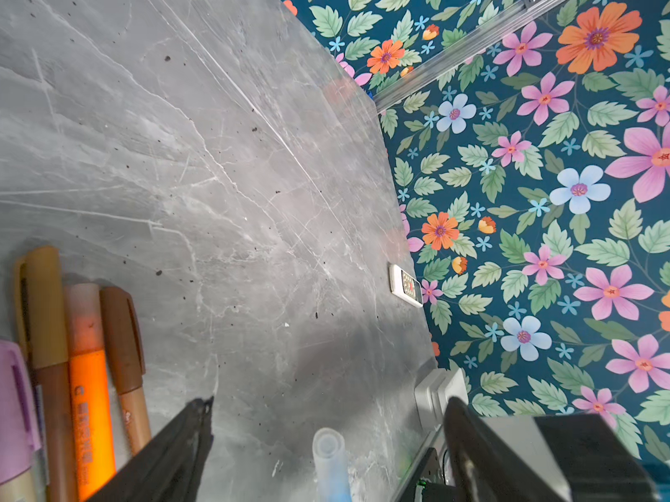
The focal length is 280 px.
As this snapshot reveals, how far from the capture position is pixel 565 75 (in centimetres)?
58.1

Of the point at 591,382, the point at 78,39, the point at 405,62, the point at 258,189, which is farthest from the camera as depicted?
the point at 405,62

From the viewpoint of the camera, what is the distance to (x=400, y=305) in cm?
54.2

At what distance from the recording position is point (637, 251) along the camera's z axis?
517mm

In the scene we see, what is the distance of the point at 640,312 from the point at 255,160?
2.275 ft

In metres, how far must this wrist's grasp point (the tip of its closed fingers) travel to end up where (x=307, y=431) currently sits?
0.215

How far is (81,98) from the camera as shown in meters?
0.185

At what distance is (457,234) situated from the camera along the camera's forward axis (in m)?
0.685

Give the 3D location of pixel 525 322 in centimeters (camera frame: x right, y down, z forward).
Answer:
(40.5, 14.3, 60.6)

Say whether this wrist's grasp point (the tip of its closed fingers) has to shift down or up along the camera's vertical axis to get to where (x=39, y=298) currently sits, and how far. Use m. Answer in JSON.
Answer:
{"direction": "up", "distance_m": 0.030}

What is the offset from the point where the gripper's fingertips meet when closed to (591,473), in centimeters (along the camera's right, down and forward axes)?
(9.2, 2.0, 0.5)

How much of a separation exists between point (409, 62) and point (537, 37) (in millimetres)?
262

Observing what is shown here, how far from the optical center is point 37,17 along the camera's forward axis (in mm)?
176

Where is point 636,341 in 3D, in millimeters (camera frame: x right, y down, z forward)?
(539, 152, 513)

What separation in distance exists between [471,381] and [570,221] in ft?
1.254

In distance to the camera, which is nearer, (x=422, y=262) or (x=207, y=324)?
(x=207, y=324)

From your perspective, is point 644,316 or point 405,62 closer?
point 644,316

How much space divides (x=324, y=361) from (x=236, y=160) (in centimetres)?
22.6

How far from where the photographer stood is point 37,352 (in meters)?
0.134

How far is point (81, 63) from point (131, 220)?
0.107m

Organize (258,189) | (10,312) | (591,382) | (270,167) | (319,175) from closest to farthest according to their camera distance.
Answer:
(10,312)
(258,189)
(270,167)
(319,175)
(591,382)

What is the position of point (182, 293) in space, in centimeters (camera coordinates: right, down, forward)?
(-11.5, 3.0, 20.8)

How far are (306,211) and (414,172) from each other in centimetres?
47.6

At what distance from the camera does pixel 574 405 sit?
55.5 centimetres

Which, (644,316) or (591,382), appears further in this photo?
(591,382)

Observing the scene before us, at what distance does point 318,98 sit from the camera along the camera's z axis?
47.9 centimetres

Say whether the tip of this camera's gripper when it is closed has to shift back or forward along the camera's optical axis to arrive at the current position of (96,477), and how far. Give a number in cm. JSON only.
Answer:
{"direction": "forward", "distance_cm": 4.5}
